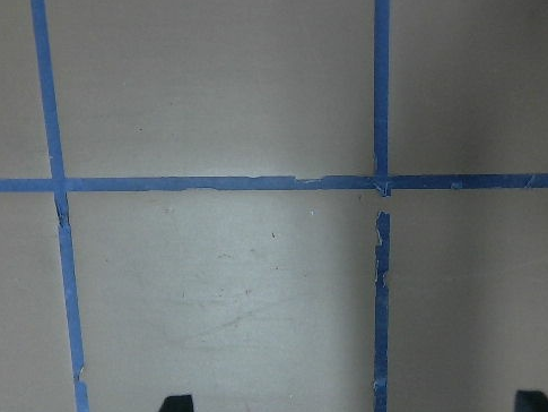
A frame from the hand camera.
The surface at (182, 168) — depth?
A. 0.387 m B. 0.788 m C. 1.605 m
A. 0.387 m
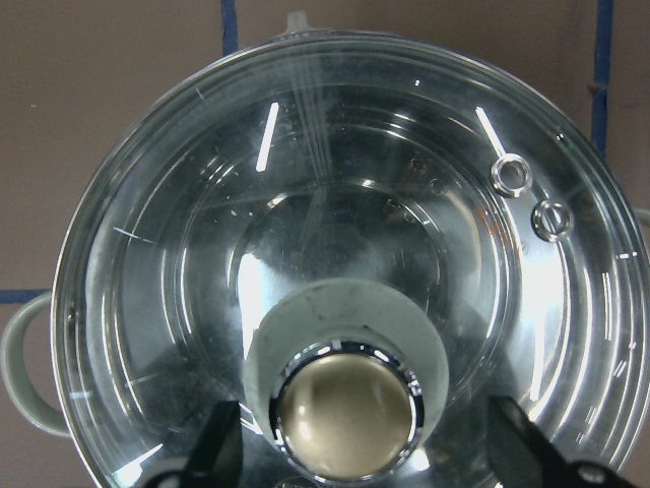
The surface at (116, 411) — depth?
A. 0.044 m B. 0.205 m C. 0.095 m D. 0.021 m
B. 0.205 m
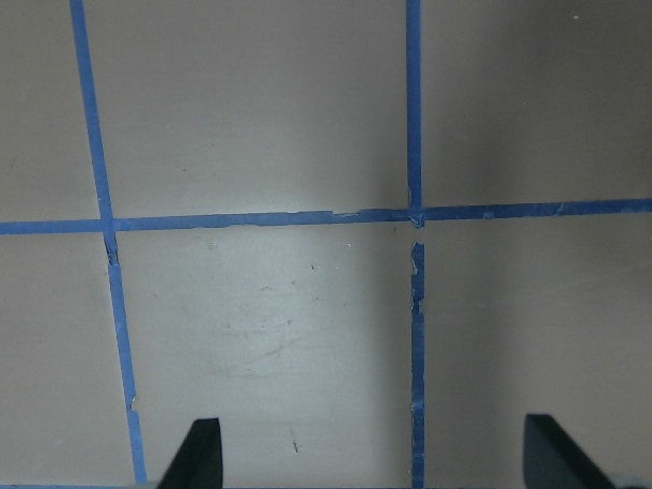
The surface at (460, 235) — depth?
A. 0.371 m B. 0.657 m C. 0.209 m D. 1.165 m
A. 0.371 m
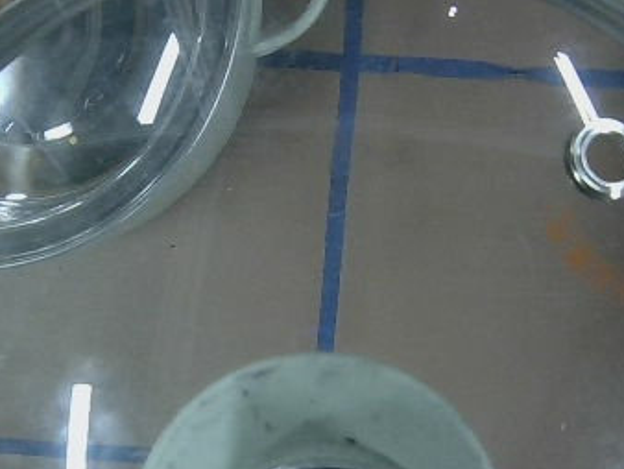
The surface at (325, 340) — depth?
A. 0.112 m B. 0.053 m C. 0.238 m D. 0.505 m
D. 0.505 m
